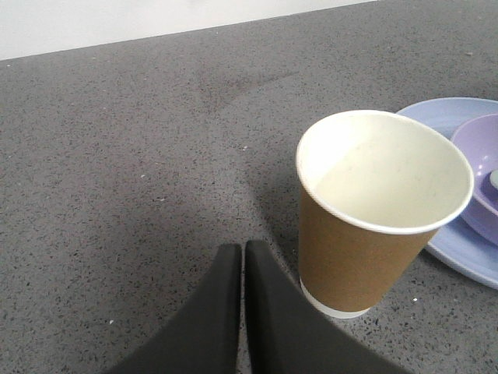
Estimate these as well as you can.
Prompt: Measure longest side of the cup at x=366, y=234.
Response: 11.8 cm

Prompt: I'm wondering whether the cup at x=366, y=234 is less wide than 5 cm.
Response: no

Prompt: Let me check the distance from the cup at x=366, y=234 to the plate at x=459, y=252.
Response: 16.6 cm

